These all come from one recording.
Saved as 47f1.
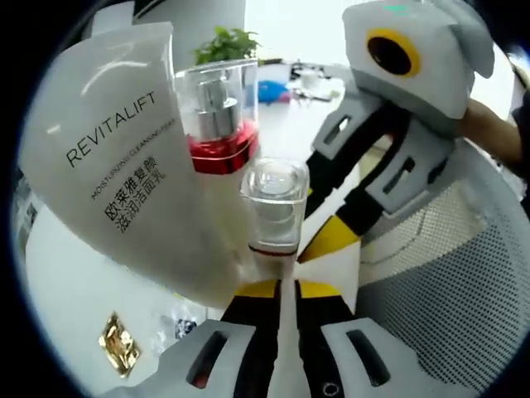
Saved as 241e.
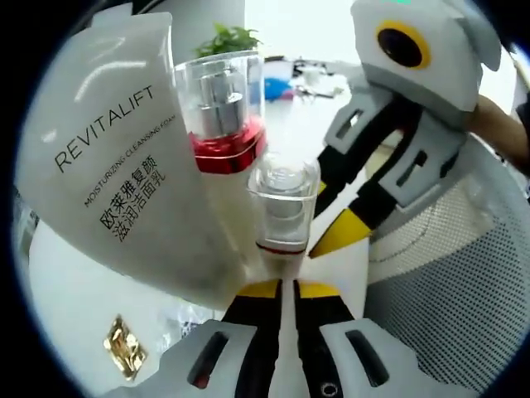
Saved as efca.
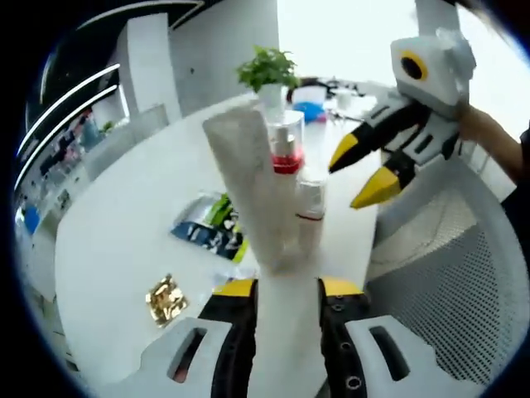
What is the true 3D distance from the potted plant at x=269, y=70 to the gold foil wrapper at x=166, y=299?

approximately 97.0 cm

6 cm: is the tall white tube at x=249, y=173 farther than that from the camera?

yes

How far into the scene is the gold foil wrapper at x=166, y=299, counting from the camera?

approximately 17.7 cm

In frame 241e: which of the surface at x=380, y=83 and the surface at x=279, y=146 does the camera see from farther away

the surface at x=279, y=146

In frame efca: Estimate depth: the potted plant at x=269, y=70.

approximately 70.6 cm

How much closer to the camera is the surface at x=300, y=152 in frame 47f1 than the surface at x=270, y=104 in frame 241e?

15.9 cm

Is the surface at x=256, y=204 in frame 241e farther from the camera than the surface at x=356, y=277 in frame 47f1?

no

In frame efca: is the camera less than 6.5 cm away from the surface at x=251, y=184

no

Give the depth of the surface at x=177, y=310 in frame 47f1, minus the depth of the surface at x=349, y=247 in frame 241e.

-5.1 cm

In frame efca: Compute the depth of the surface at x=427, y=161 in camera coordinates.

approximately 10.4 cm

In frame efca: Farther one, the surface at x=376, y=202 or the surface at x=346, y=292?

the surface at x=376, y=202

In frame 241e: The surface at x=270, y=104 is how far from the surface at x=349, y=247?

approximately 45.7 cm

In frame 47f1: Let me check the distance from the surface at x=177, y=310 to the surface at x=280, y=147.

approximately 29.6 cm

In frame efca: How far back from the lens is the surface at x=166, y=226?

approximately 27.4 cm

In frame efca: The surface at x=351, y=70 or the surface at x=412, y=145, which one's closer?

the surface at x=412, y=145

